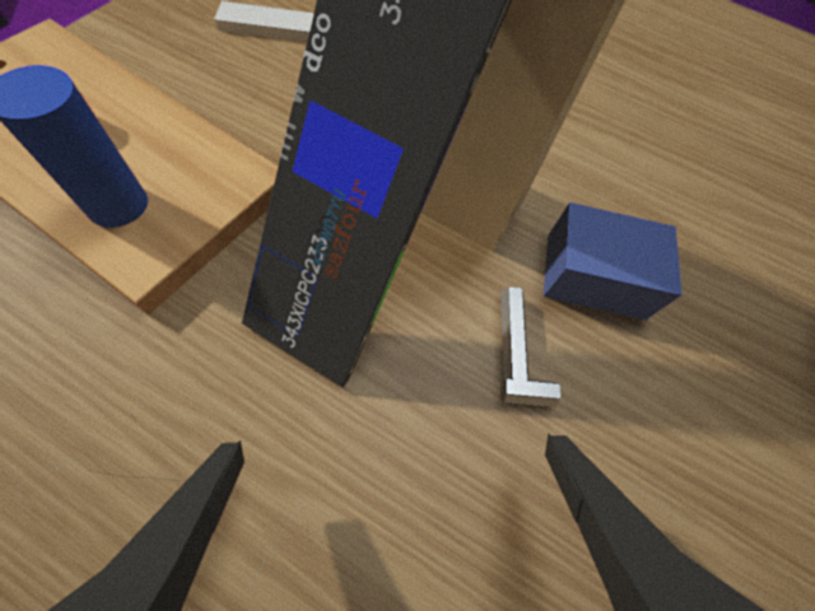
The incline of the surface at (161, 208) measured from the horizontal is 0°.
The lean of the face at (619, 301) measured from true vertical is 0°.
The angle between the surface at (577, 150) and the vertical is 90°.
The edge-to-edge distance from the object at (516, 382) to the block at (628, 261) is 0.9 cm.
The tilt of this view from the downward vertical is 27°.
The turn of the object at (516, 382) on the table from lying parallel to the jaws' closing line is 85°.
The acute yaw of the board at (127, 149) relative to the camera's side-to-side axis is 35°.
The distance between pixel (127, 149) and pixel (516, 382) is 17.2 cm.
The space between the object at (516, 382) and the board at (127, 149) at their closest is 9.6 cm.
